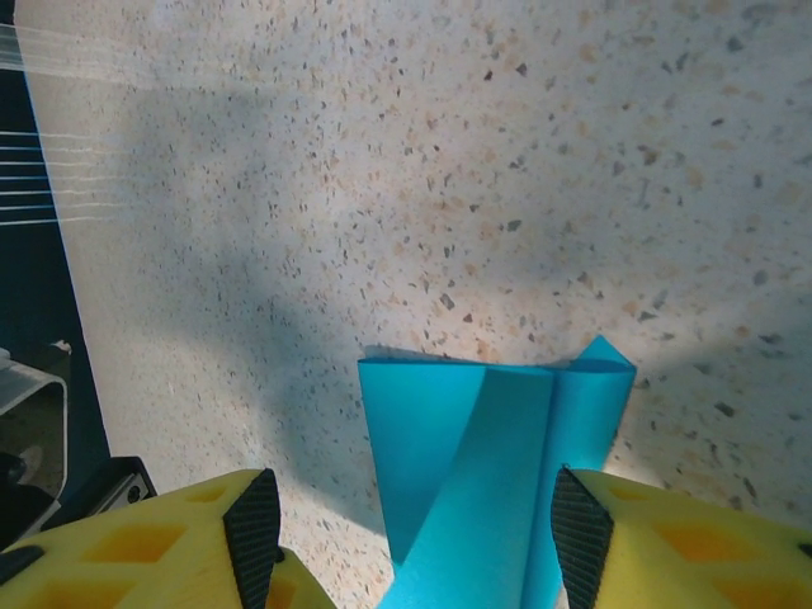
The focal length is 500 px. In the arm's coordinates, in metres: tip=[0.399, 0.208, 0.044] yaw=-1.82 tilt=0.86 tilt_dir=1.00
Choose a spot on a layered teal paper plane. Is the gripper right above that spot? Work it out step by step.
Layered teal paper plane: at (472, 438)
Where the gripper would land: (519, 438)
Error right in the image: about -0.013 m
Error up in the image: about -0.004 m
Image right, in the arm's axes = (cos(yaw), sin(yaw)) = (cos(-1.82), sin(-1.82)) = (-0.247, -0.969)
Image up, in the arm's axes = (-sin(yaw), cos(yaw)) = (0.969, -0.247)
Move = error right * image right + error up * image up = -0.013 * (-0.247, -0.969) + (-0.004) * (0.969, -0.247) = (-0.001, 0.014) m
Target = tip + move = (0.399, 0.208) + (-0.001, 0.014) = (0.398, 0.222) m
Length of the move = sqrt((-0.001)^2 + 0.014^2) = 0.014 m
Lined up (within 0.02 m)? 0.014 < 0.02, so yes
